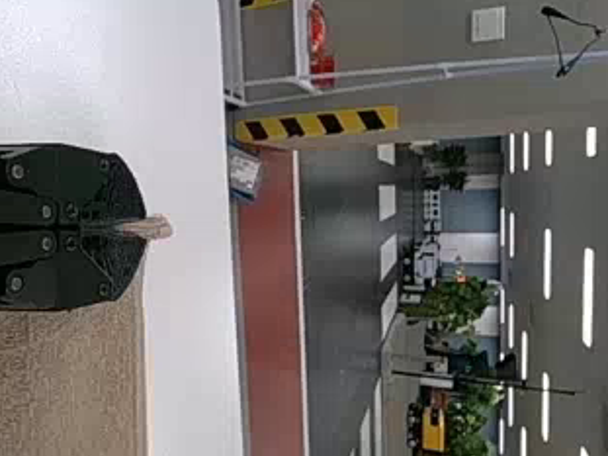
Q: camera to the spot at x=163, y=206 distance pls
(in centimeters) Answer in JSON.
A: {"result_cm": 33.4}
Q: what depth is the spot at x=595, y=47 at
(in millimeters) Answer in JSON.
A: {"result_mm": 1603}
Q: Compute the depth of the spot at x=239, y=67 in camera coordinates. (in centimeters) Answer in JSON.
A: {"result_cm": 199.4}
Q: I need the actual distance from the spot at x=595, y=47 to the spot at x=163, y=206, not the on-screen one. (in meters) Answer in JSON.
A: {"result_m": 1.861}
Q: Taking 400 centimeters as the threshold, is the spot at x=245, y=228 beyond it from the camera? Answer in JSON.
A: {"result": false}
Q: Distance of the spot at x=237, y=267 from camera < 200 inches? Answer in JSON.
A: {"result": true}
